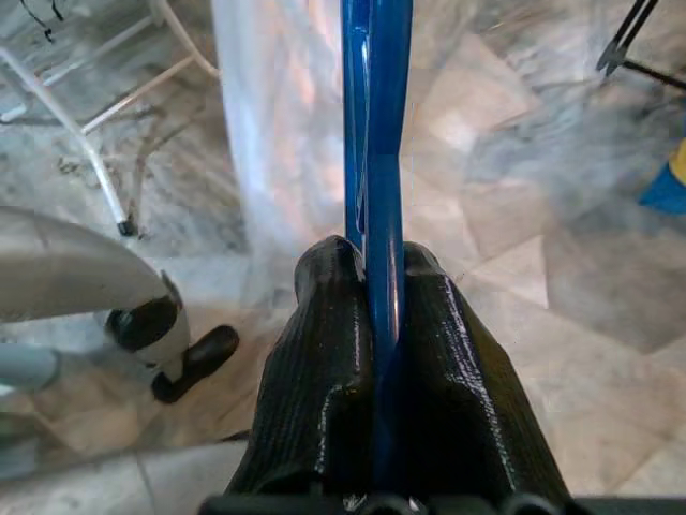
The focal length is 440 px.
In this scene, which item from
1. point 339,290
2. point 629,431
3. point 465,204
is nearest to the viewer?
point 339,290

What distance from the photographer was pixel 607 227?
0.936 metres

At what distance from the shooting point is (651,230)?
0.927 metres

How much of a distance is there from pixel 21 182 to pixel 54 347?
18.26 inches

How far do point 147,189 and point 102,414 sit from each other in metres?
0.526

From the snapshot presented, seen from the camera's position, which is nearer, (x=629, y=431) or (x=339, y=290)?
(x=339, y=290)

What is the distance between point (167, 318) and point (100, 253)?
6.13 inches

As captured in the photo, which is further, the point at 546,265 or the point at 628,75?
the point at 628,75

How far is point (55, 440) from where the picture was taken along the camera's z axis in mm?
869

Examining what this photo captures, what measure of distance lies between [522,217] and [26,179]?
1.220 meters

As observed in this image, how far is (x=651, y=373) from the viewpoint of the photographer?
0.825 meters

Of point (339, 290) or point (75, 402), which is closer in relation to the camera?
point (339, 290)

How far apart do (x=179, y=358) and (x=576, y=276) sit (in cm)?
79.6

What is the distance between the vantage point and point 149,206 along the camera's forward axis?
41.74 inches

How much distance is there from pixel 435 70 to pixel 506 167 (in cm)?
36.4

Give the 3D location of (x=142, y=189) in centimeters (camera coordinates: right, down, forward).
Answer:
(-49.8, -16.2, 108.5)

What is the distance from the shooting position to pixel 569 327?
0.861 meters

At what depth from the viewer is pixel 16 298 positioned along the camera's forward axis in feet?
1.215

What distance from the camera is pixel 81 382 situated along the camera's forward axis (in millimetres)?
915

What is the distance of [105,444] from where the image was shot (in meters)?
0.867

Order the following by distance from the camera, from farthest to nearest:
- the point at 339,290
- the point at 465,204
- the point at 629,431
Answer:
1. the point at 465,204
2. the point at 629,431
3. the point at 339,290

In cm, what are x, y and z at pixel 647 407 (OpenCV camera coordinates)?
(56.5, 28.1, 80.3)

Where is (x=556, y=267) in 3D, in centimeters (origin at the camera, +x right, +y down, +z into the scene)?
(44.9, 2.8, 90.9)
